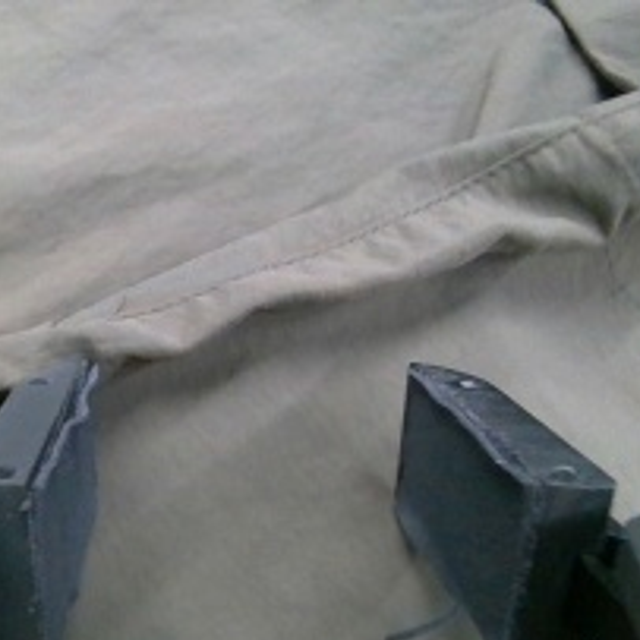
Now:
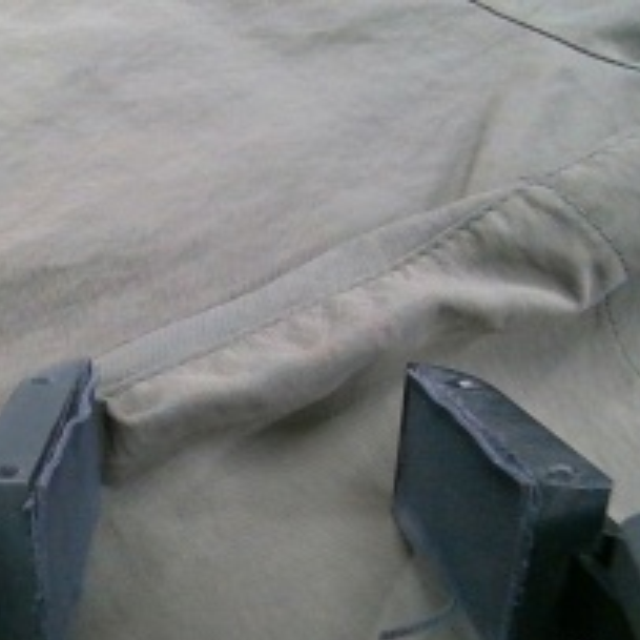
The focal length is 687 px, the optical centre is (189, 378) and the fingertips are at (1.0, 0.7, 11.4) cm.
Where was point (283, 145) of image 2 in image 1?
[312, 82]
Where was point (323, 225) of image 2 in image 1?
[351, 150]
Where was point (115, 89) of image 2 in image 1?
[159, 30]
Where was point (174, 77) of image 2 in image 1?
[212, 21]
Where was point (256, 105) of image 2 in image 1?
[287, 48]
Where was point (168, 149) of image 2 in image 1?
[209, 82]
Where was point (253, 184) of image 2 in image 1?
[286, 114]
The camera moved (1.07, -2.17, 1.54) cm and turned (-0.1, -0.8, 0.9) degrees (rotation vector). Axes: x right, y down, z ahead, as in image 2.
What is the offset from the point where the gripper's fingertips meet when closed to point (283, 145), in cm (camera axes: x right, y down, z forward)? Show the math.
Match in image 1: (312, 82)
Lens distortion: small
Without the rotation = (312, 82) rotated by (0.1, 0.8, -0.9) degrees = (317, 78)
Parallax in y = 78 − 145 = -67 px
Pixels from centre = 78 − 378 = -300 px
Depth = (focal length × move down − pixels from centre × move ahead) ÷ parallax = (687 × (-2.17) − (-300) × 1.54) ÷ (-67) = (-1490.79 − (-462)) ÷ (-67) = -1028.79 ÷ (-67) = 15.4 cm
Right of the camera = (x − centre x) × depth ÷ focal length = (283 − 189) × 15.4 ÷ 687 = 2.1 cm
Down from the camera = (y − centre y) × depth ÷ focal length = (145 − 378) × 15.4 ÷ 687 = -5.2 cm
Offset = (right, down, depth) − fingertips = (2.1, -5.2, 15.4) − (1.0, 0.7, 11.4) = (1.1, -5.9, 4.0) cm
Is that point where the fingertips would close? no
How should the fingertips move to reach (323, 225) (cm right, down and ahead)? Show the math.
Match in image 1: (351, 150)
Lens distortion: small
Without the rotation = (351, 150) rotated by (0.1, 0.8, -0.9) degrees = (358, 145)
Parallax in y = 145 − 225 = -80 px
Pixels from centre = 145 − 378 = -233 px
Depth = (focal length × move down − pixels from centre × move ahead) ÷ parallax = (687 × (-2.17) − (-233) × 1.54) ÷ (-80) = (-1490.79 − (-358.82)) ÷ (-80) = -1131.97 ÷ (-80) = 14.1 cm
Right of the camera = (x − centre x) × depth ÷ focal length = (323 − 189) × 14.1 ÷ 687 = 2.8 cm
Down from the camera = (y − centre y) × depth ÷ focal length = (225 − 378) × 14.1 ÷ 687 = -3.1 cm
Offset = (right, down, depth) − fingertips = (2.8, -3.1, 14.1) − (1.0, 0.7, 11.4) = (1.8, -3.8, 2.7) cm
Is that point where the fingertips would close? no
